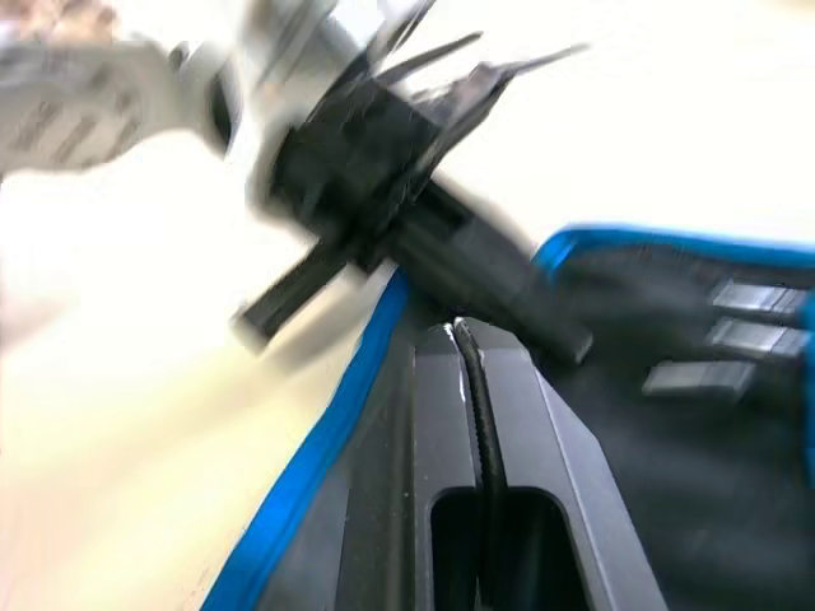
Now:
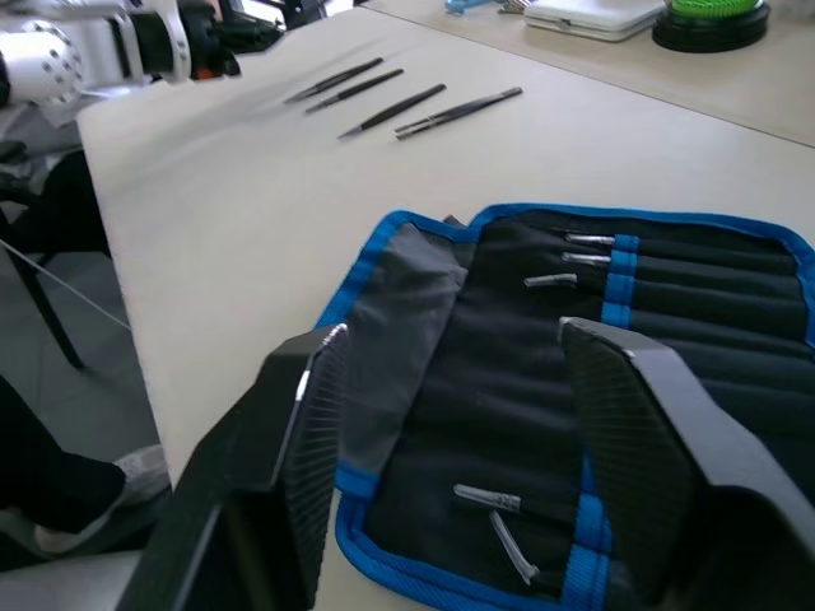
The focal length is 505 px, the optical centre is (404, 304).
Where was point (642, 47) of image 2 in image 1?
out of view
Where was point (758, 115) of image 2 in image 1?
out of view
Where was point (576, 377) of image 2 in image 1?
on the gripper
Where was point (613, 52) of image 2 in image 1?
out of view
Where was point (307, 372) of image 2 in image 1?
on the gripper
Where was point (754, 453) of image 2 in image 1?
on the gripper
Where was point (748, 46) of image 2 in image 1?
out of view
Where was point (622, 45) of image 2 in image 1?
out of view
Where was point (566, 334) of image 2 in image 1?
on the gripper
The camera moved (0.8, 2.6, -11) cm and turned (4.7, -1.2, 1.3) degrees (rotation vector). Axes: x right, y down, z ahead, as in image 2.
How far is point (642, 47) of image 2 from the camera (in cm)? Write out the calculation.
In image 1: out of view, so can't triangulate
Depth by eye ≈ 46.3 cm
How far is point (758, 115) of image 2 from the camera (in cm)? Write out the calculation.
In image 1: out of view, so can't triangulate
Depth by eye ≈ 34.2 cm
